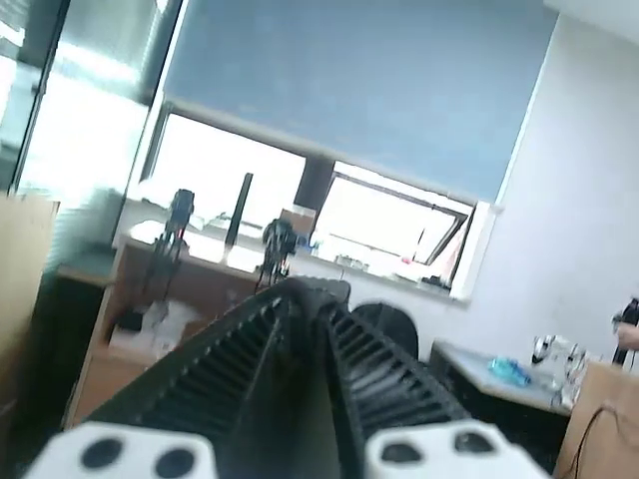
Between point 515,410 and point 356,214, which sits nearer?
point 515,410

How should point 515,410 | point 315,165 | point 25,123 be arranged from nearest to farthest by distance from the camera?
1. point 25,123
2. point 515,410
3. point 315,165

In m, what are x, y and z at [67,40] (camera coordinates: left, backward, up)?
(0.865, -1.485, 0.658)

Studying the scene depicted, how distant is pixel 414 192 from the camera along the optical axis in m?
2.739

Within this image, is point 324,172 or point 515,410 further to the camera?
point 324,172

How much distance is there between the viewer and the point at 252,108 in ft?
8.146

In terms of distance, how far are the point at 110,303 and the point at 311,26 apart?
5.702ft

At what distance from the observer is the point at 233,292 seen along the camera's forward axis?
6.284ft

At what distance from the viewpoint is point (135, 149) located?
91.75 inches

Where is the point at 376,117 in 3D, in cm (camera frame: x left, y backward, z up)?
(-26.6, -254.4, 69.3)

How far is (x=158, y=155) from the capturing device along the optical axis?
2624mm

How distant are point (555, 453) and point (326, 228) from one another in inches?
67.83

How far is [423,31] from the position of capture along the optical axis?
2.514m

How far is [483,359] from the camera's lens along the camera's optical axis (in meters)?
2.680

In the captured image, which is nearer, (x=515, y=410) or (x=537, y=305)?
(x=515, y=410)

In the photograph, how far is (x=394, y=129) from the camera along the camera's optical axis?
8.412ft

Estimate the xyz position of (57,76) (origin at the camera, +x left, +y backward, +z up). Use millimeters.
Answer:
(903, -1495, 543)

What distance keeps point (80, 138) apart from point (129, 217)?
2.877ft

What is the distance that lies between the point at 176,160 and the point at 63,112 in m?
1.054

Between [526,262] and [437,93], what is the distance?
3.890ft

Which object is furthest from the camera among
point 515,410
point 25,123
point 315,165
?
point 315,165

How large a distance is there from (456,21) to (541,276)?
1.615 metres

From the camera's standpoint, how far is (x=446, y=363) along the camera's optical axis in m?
2.551
